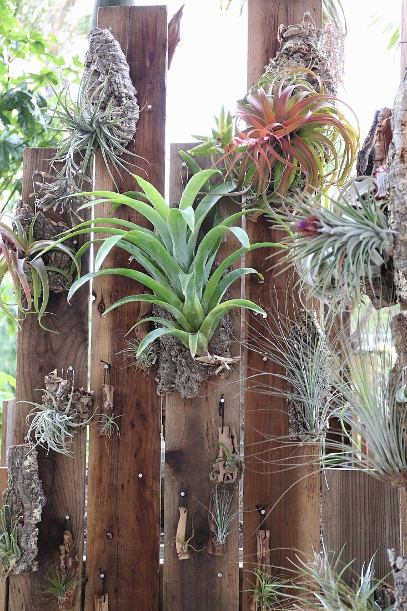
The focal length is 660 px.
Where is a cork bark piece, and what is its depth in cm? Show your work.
Location: (25, 503)
Opposite edges: (23, 445), (28, 572)
Size in pixels = sqrt((28 - 23)^2 + (572 - 445)^2) = 127 px
Actual size ≈ 25.5 cm
Distance from the camera = focal length * actual size / size in pixels = 660 * 25.5 / 127 = 132.5 cm
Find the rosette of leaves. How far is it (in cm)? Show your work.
Location: (175, 261)
Opposite edges: (136, 177), (217, 362)
Size in pixels = sqrt((217 - 136)^2 + (362 - 177)^2) = 202 px
Actual size ≈ 39.8 cm
Distance from the camera = focal length * actual size / size in pixels = 660 * 39.8 / 202 = 130.0 cm
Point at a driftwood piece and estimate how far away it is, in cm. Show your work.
Location: (308, 346)
Opposite edges: (296, 437), (309, 310)
Size in pixels = sqrt((309 - 296)^2 + (437 - 310)^2) = 128 px
Actual size ≈ 25.3 cm
Distance from the camera = focal length * actual size / size in pixels = 660 * 25.3 / 128 = 130.5 cm
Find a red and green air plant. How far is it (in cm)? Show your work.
Location: (287, 140)
Opposite edges: (227, 176), (338, 109)
Size in pixels = sqrt((338 - 227)^2 + (176 - 109)^2) = 130 px
Actual size ≈ 24.4 cm
Distance from the camera = focal length * actual size / size in pixels = 660 * 24.4 / 130 = 123.9 cm
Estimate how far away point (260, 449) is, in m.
1.339
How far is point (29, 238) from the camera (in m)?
1.373
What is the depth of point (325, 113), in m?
1.222
